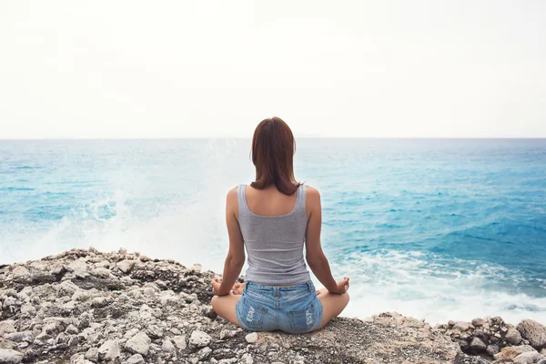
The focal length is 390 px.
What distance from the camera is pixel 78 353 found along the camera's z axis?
2.86m

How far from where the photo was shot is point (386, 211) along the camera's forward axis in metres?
21.4

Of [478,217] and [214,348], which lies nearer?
[214,348]

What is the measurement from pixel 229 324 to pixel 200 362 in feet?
1.76

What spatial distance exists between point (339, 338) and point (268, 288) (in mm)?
783

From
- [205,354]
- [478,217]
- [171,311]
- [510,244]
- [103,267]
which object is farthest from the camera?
[478,217]

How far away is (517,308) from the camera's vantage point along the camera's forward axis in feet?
27.1

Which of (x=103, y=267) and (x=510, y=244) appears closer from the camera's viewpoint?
(x=103, y=267)

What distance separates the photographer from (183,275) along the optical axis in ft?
15.5

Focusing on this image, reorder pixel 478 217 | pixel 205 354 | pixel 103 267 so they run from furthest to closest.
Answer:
pixel 478 217 > pixel 103 267 > pixel 205 354

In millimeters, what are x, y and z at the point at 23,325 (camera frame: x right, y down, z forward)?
(-2029, 1164, 3203)

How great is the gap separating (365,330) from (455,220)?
18.1m

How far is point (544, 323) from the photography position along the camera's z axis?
7.56 m

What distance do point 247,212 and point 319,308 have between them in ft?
3.35

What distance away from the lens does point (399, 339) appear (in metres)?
3.47

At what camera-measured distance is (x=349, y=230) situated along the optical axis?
1638cm

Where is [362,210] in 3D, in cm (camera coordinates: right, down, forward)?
(479, 153, 2109)

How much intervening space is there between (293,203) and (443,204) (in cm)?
2337

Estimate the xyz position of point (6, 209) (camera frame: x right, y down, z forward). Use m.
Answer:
(-13.44, 1.40, 19.91)

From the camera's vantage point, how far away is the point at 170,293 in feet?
13.6

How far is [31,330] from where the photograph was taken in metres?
3.13

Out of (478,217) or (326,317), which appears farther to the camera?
(478,217)

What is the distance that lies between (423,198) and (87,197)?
20.9 meters
